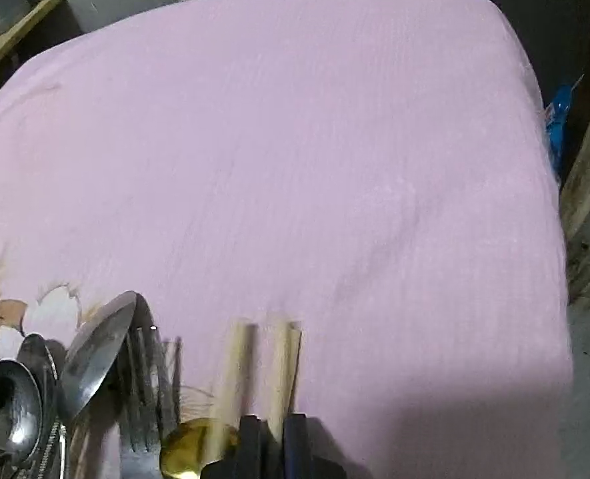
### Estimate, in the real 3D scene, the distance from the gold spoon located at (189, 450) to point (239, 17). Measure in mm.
262 millimetres

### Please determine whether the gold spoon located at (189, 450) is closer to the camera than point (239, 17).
yes

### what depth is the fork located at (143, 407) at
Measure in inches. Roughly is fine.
5 inches

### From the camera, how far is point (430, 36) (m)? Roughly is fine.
0.21 metres

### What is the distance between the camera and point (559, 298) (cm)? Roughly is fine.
12 centimetres

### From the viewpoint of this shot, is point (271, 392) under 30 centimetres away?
yes

